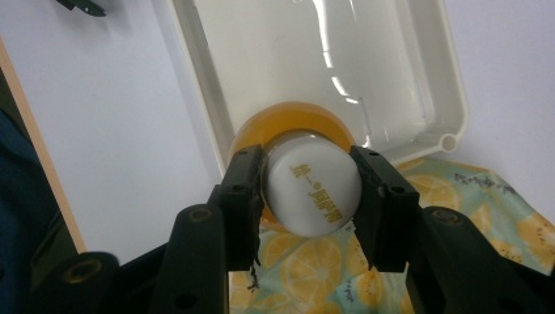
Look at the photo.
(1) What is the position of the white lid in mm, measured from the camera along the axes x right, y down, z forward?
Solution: (12, 9, 88)
